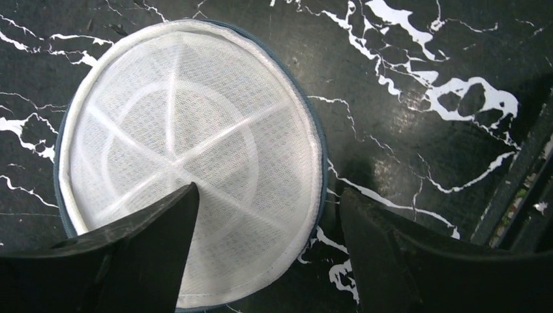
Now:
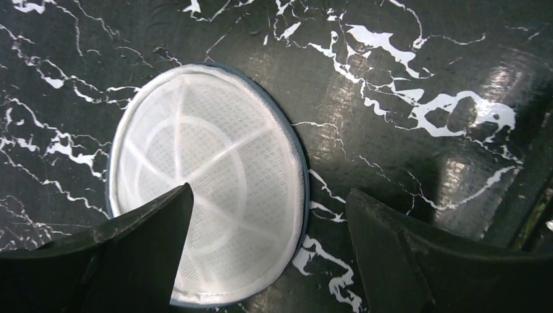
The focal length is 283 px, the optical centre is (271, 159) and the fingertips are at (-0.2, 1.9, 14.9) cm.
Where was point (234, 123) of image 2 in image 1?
[246, 95]
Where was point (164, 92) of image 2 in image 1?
[152, 49]
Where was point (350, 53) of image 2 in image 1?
[367, 27]
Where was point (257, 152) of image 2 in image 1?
[272, 130]
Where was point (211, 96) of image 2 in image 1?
[217, 61]
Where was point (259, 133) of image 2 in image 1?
[276, 109]
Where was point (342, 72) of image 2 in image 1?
[357, 46]
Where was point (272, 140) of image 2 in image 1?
[290, 118]
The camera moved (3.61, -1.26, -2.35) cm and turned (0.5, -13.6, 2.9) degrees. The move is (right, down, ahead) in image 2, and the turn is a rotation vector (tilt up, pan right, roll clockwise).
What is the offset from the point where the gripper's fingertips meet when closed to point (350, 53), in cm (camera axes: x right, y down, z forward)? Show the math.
In image 1: (367, 27)
Lens distortion: small
Without the rotation = (367, 27) rotated by (-0.5, 13.6, -2.9) degrees = (441, 8)
Disparity in x = 441 - 350 = 91 px
Pixels from centre = 441 - 271 = 170 px
Depth = (focal length * move right - pixels from centre * move ahead) / disparity = (283 * 3.61 - 170 * (-2.35)) / 91 = (1021.63 - (-399.5)) / 91 = 1421.13 / 91 = 15.6 cm
Right of the camera = (x - centre x) * depth / focal length = (350 - 271) * 15.6 / 283 = 4.4 cm
Down from the camera = (y - centre y) * depth / focal length = (53 - 159) * 15.6 / 283 = -5.8 cm
Offset = (right, down, depth) - fingertips = (4.4, -5.8, 15.6) - (-0.2, 1.9, 14.9) = (4.6, -7.7, 0.7) cm
Between the fingers? no
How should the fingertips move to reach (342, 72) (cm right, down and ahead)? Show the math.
In image 1: (357, 46)
Lens distortion: small
Without the rotation = (357, 46) rotated by (-0.5, 13.6, -2.9) degrees = (430, 30)
Disparity in x = 430 - 342 = 88 px
Pixels from centre = 430 - 271 = 159 px
Depth = (focal length * move right - pixels from centre * move ahead) / disparity = (283 * 3.61 - 159 * (-2.35)) / 88 = (1021.63 - (-373.65)) / 88 = 1395.28 / 88 = 15.9 cm
Right of the camera = (x - centre x) * depth / focal length = (342 - 271) * 15.9 / 283 = 4.0 cm
Down from the camera = (y - centre y) * depth / focal length = (72 - 159) * 15.9 / 283 = -4.9 cm
Offset = (right, down, depth) - fingertips = (4.0, -4.9, 15.9) - (-0.2, 1.9, 14.9) = (4.2, -6.8, 1.0) cm
Between the fingers? no
